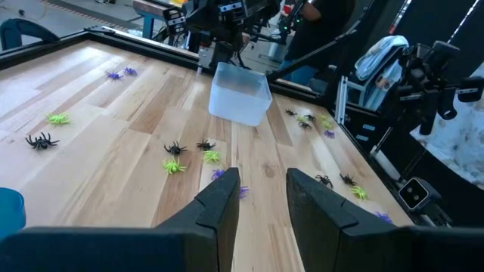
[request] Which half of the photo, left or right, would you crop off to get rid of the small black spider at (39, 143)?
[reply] left
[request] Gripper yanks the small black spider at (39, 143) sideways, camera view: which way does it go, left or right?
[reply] right
